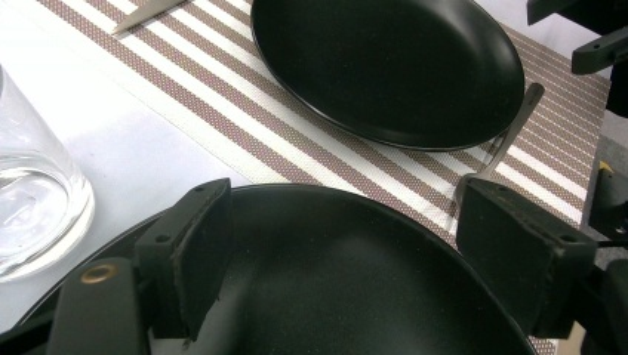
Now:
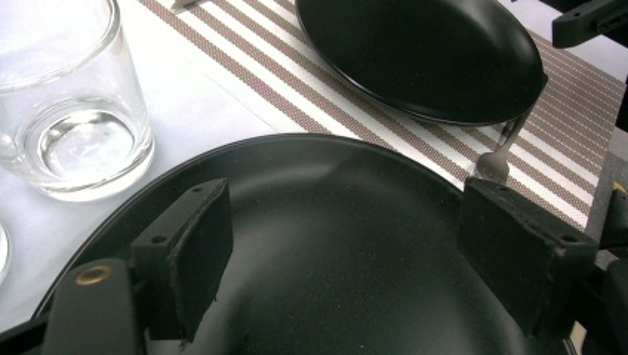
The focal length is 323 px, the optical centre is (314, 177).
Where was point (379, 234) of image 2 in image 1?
[351, 293]
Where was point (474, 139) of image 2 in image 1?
[455, 159]
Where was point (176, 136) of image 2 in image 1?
[120, 188]
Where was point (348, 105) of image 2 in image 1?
[316, 132]
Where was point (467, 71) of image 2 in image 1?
[444, 82]
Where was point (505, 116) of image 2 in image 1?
[487, 134]
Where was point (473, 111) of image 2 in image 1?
[452, 131]
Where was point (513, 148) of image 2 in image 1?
[499, 167]
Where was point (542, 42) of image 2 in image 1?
[520, 38]
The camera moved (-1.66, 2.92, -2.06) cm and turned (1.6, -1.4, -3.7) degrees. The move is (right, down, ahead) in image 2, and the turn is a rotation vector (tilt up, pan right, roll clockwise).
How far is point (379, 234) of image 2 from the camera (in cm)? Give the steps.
In image 1: (351, 293)
Lens distortion: small
Without the rotation = (351, 293) rotated by (-1.6, 1.4, 3.7) degrees = (351, 306)
Shift in y = 306 - 234 = 72 px
Pixels from centre = 306 - 177 = 129 px
Depth = (focal length * move down - pixels from centre * move ahead) / shift = (323 * 2.92 - 129 * (-2.06)) / 72 = (943.16 - (-265.74)) / 72 = 1208.9 / 72 = 16.8 cm
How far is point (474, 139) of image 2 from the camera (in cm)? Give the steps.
In image 1: (455, 159)
Lens distortion: small
Without the rotation = (455, 159) rotated by (-1.6, 1.4, 3.7) degrees = (465, 177)
Shift in y = 177 - 139 = 38 px
Pixels from centre = 177 - 177 = 0 px
Depth = (focal length * move down - pixels from centre * move ahead) / shift = (323 * 2.92 - 0 * (-2.06)) / 38 = (943.16 - 0) / 38 = 943.16 / 38 = 24.8 cm
